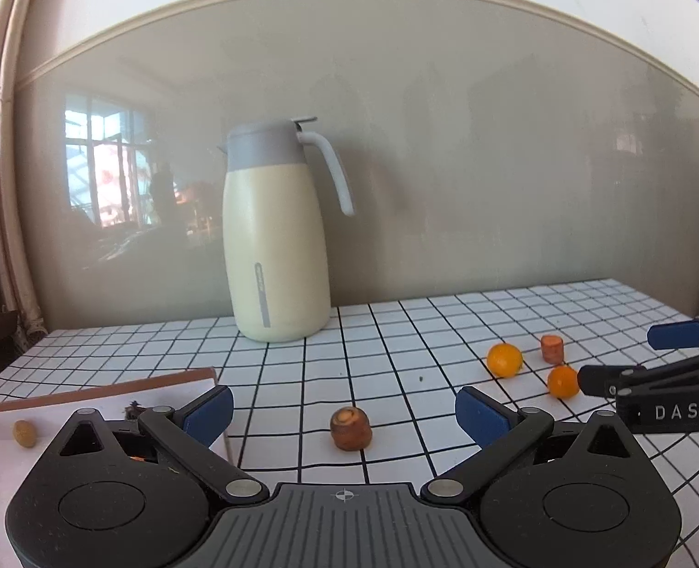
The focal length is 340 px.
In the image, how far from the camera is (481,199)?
53.4cm

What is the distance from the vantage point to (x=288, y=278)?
0.400 m

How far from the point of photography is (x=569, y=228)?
55.9 centimetres

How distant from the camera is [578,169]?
52.9 cm

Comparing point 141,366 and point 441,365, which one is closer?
point 441,365

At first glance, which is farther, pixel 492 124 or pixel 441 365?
pixel 492 124

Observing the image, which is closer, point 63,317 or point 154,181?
point 154,181

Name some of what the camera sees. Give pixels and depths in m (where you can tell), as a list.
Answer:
- bright window [101, 162]
- brown carrot stub [350, 428]: 0.231 m
- cream jug [276, 246]: 0.389 m

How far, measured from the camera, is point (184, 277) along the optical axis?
53.0 cm

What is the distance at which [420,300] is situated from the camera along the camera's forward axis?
0.529 metres

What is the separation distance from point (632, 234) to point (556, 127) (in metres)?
0.314

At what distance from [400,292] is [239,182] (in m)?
0.314

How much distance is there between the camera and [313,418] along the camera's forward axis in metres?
0.280

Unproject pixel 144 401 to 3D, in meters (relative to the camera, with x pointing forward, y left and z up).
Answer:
(0.253, 0.182, -0.102)

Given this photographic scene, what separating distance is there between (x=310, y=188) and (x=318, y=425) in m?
0.276

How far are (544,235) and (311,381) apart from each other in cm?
49.5

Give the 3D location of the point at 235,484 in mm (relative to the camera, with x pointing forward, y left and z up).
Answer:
(59, 23, -41)

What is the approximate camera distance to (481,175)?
52.3 centimetres
